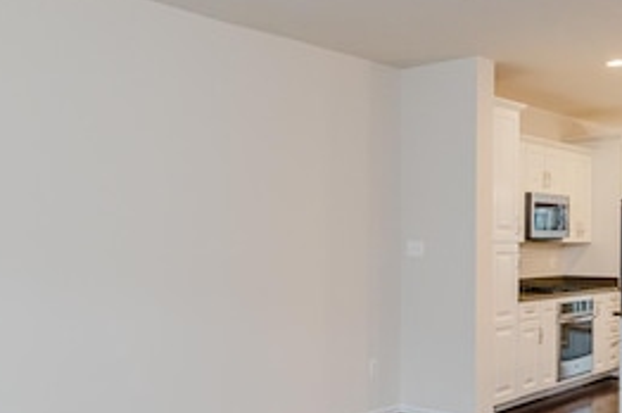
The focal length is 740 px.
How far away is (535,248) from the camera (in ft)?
24.8

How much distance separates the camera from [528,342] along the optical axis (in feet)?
20.0

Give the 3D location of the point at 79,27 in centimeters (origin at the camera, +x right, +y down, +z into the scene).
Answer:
(-121, -94, 391)

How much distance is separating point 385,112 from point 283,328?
6.22 feet

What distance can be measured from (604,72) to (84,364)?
441 centimetres

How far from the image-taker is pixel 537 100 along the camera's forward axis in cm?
712

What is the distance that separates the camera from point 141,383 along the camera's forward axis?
4140mm

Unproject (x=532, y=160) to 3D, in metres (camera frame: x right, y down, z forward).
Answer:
(2.08, -0.43, 6.99)

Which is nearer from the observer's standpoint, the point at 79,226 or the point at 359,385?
the point at 79,226

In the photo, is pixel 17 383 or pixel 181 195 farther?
pixel 181 195

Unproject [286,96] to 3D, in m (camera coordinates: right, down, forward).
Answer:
(-0.17, -0.74, 5.03)

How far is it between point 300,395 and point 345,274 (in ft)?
3.06

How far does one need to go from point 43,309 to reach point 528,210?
4.60 meters

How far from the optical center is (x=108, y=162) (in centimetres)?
401

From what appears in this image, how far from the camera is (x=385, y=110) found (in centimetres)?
576

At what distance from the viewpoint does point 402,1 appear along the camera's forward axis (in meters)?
4.15

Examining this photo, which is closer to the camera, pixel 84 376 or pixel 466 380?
pixel 84 376

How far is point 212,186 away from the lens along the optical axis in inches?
179

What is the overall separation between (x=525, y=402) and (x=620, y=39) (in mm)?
3018

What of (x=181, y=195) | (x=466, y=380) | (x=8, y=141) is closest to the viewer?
(x=8, y=141)

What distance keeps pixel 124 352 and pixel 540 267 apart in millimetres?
4930

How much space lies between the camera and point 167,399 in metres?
4.26

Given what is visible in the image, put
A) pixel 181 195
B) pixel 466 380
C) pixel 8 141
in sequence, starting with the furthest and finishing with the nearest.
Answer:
pixel 466 380, pixel 181 195, pixel 8 141
